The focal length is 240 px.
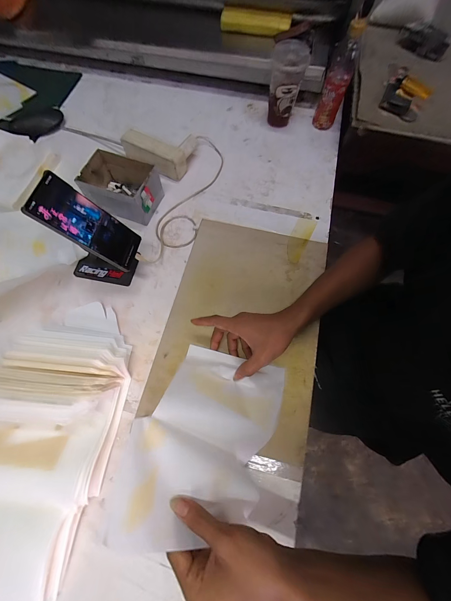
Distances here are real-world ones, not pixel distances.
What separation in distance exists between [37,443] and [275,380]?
373 mm

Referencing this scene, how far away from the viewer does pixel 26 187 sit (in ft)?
1.85

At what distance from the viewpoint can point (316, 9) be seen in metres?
0.58

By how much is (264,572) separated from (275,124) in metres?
0.87

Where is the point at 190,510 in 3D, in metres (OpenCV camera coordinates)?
(-0.037, 0.223, 0.259)

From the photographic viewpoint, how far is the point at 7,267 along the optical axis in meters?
0.50

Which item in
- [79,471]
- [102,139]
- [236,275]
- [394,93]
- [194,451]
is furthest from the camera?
[102,139]

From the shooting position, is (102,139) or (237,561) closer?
(237,561)

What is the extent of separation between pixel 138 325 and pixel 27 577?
0.36m

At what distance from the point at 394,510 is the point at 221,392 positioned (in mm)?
1120

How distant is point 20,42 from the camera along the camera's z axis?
0.80 meters

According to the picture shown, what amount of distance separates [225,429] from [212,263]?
31.1 cm

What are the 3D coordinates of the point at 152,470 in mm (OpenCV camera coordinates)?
(-80, 185, 265)

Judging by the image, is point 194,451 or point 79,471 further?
point 79,471

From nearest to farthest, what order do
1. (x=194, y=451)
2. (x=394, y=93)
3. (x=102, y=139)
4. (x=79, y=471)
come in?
(x=194, y=451) → (x=79, y=471) → (x=394, y=93) → (x=102, y=139)

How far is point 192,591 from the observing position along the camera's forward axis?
227 mm

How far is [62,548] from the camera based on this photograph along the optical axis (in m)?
0.33

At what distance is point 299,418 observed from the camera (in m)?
0.41

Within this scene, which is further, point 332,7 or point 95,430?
point 332,7

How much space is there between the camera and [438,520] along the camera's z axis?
0.94 metres

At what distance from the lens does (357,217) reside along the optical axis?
4.686 ft

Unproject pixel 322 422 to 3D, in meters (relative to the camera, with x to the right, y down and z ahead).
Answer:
(0.224, 0.283, 0.564)

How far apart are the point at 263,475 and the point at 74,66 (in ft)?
4.24
